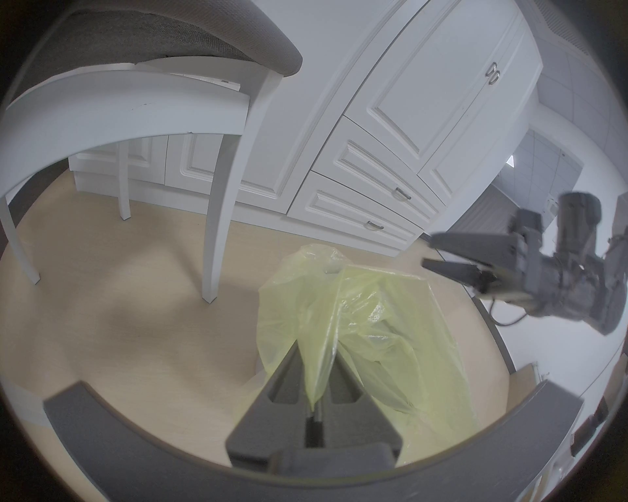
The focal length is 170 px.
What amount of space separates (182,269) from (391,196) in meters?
0.741

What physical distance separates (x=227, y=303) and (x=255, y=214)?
0.317m

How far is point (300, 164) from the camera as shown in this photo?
18.09 inches

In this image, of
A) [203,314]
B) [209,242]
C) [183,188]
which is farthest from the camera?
[183,188]

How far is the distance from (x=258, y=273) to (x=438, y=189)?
847 mm

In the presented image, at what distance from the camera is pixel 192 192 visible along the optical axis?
429 mm

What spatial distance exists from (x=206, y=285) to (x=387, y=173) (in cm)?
63.9

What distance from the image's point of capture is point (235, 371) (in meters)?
0.269

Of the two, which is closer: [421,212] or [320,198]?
[320,198]

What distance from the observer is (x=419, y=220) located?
0.803 m

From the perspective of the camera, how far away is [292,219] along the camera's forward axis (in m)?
0.615

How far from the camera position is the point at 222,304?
1.148 feet

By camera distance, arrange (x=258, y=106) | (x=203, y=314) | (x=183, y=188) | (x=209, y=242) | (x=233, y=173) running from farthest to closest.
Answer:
(x=183, y=188) > (x=203, y=314) > (x=209, y=242) > (x=233, y=173) > (x=258, y=106)

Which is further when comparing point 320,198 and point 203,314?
point 320,198

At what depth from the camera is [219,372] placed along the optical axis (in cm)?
25.1

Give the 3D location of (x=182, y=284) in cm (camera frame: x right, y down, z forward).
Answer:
(-30.2, 7.4, 32.4)

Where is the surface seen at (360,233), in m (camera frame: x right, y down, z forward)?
(0.213, -0.082, 0.762)

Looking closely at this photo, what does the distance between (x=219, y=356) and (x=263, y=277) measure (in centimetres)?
23.6

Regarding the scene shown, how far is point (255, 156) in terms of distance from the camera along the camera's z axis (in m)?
0.409

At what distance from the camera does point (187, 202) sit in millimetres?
446

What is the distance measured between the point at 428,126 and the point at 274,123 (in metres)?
0.508

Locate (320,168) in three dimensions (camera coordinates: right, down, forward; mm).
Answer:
(19, -253, 483)

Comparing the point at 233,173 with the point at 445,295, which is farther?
the point at 445,295
